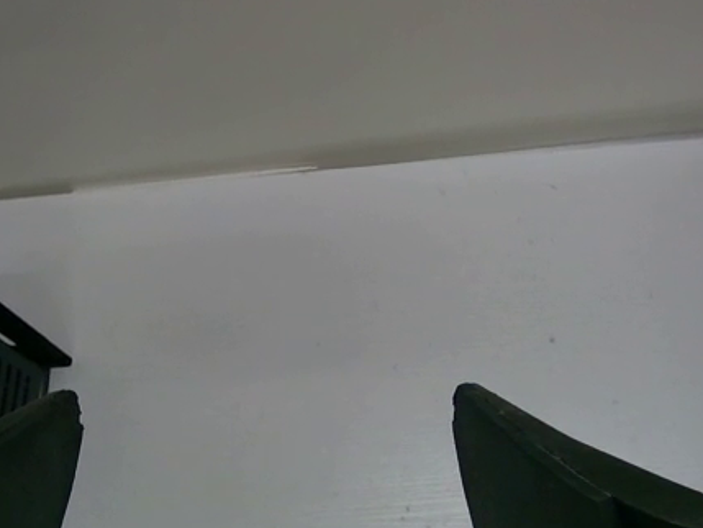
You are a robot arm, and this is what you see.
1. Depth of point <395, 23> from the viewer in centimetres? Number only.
45.9
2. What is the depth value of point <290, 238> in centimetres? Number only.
54.4
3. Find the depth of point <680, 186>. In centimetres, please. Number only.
55.1
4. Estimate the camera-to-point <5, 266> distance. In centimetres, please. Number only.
54.6
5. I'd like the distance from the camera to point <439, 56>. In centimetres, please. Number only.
49.1
